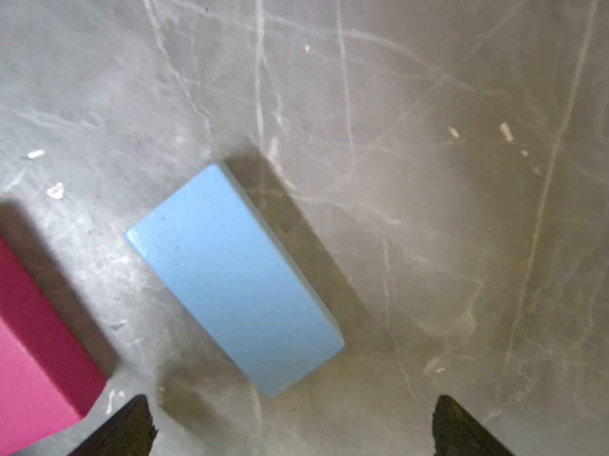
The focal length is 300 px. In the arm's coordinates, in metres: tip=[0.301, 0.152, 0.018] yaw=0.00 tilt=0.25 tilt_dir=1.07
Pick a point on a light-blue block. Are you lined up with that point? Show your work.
Light-blue block: pixel (207, 243)
Going straight down, the gripper lands at: (277, 383)
Offset right in the picture ≈ -0.020 m
Offset up in the picture ≈ 0.054 m
Picture right, in the arm's axes = (cos(yaw), sin(yaw)) = (cos(0.00), sin(0.00)) = (1.000, 0.000)
Picture up, in the arm's axes = (-sin(yaw), cos(yaw)) = (0.000, 1.000)
Move = offset right × picture right + offset up × picture up = -0.020 × (1.000, 0.000) + 0.054 × (0.000, 1.000) = (-0.020, 0.054) m
Target = tip + move = (0.301, 0.152) + (-0.020, 0.054) = (0.281, 0.206) m
Length of the move = √((-0.020)² + 0.054²) = 0.058 m
Lined up (within 0.02 m)? 0.058 ≥ 0.02, so no
